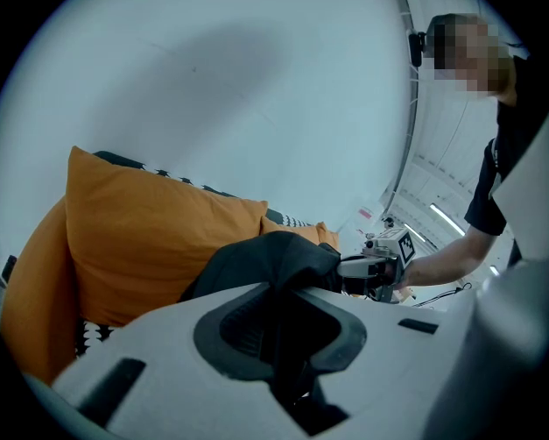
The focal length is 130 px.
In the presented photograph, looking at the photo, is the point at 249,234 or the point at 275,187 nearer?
the point at 249,234

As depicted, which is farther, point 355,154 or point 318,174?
point 355,154

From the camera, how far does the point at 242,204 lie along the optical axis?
380 mm

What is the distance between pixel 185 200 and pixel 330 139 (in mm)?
721

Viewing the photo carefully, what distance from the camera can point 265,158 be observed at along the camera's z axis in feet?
1.558

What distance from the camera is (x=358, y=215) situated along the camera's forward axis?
1566mm

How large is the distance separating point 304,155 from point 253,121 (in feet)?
0.985

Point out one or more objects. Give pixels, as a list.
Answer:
- black backpack (263,258)

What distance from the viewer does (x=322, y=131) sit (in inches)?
21.45

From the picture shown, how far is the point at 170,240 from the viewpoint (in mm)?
216

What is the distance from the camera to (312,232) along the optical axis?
2.486ft

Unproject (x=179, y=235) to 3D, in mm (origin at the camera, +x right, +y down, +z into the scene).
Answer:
(-188, 31, 230)

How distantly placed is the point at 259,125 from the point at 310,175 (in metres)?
0.405

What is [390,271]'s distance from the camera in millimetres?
204

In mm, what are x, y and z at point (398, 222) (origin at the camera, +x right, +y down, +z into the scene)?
(6042, 111, 5009)

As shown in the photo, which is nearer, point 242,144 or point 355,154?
point 242,144

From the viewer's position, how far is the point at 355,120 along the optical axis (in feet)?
2.051

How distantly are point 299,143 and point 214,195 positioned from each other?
1.394ft
